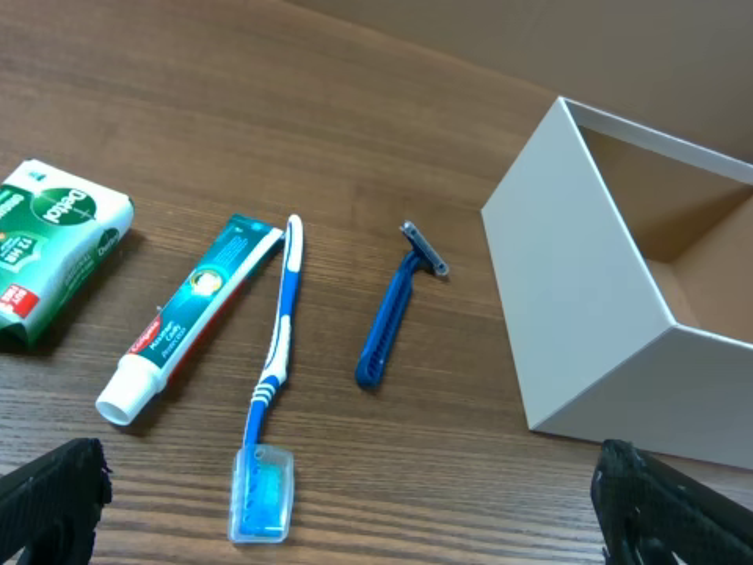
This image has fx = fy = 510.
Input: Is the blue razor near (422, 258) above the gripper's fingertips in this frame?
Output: Yep
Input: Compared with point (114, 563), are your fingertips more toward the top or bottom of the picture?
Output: Top
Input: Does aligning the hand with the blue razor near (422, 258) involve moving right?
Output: Yep
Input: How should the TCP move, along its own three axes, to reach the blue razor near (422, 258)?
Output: Right by 4.5 centimetres, down by 5.9 centimetres, forward by 23.4 centimetres
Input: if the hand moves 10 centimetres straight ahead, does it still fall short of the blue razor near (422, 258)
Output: Yep
